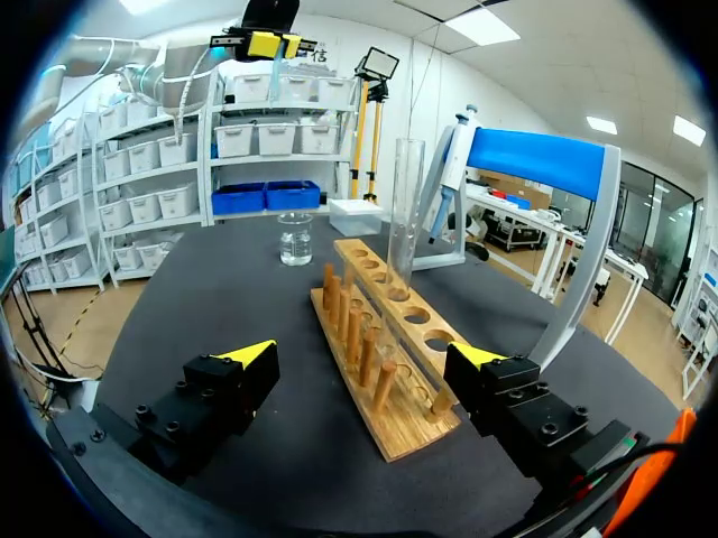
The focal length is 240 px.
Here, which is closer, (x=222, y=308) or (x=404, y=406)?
(x=404, y=406)

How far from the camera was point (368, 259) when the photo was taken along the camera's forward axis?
0.26 m

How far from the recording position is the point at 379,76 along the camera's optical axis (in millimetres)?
1400

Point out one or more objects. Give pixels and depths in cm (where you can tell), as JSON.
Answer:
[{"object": "tube", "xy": [404, 214], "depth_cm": 17.2}, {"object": "rack", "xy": [381, 337]}]

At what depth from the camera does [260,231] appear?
578 mm

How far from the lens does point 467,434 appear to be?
150 mm

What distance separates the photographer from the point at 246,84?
3.897 feet

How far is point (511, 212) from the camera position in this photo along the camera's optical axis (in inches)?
62.26

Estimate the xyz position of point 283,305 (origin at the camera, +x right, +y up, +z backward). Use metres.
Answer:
(-0.111, -0.060, -0.310)

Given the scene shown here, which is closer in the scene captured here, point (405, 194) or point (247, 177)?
point (405, 194)

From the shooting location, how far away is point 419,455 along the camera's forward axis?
13.6 cm

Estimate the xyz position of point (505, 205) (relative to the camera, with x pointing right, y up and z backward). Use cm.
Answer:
(114.8, 45.3, -163.6)

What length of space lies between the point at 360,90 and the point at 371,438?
77.33 inches

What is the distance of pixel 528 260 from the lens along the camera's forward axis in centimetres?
268.7

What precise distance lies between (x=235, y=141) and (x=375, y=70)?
114.4cm

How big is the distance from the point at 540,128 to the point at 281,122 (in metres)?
4.83

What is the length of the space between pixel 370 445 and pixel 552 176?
325 mm

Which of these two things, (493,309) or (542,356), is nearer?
(542,356)
